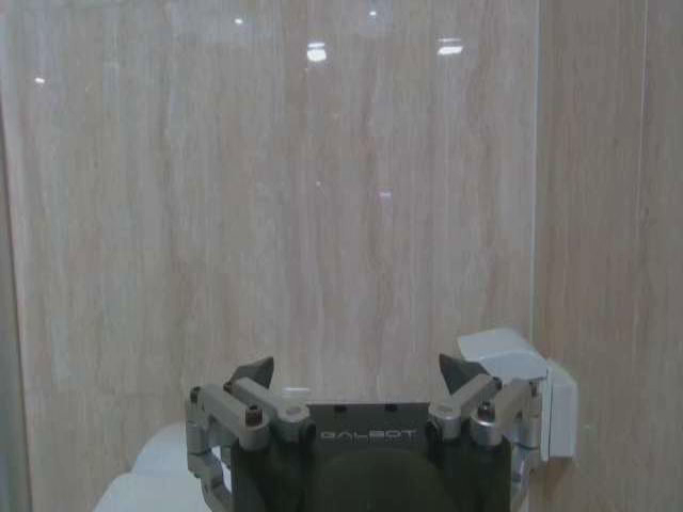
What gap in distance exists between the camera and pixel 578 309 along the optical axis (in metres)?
0.48

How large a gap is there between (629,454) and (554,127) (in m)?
0.37

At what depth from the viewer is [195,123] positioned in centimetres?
67.7

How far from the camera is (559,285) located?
53.6cm

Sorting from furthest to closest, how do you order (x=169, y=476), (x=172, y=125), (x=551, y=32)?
(x=172, y=125), (x=551, y=32), (x=169, y=476)

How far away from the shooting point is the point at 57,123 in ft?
2.33

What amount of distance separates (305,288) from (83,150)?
508mm

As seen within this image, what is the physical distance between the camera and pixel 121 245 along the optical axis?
708mm

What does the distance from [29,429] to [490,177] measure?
103.4 cm

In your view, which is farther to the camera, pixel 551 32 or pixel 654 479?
pixel 551 32

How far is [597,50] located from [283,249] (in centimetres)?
53.7

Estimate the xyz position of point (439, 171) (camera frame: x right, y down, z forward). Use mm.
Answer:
(175, -122, 637)

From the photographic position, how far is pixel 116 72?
68.9 cm

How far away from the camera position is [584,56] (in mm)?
475

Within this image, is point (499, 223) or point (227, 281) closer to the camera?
point (499, 223)

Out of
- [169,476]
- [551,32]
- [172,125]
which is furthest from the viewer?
[172,125]

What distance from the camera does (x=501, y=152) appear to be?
2.044ft

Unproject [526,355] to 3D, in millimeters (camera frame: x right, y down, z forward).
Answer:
(270, 107, 509)

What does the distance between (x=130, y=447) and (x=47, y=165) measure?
0.48 m

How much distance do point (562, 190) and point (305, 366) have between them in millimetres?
499

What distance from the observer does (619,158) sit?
0.41 meters

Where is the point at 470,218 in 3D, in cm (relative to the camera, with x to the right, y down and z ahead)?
(23.1, -5.8, 63.6)

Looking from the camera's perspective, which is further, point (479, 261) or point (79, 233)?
point (79, 233)
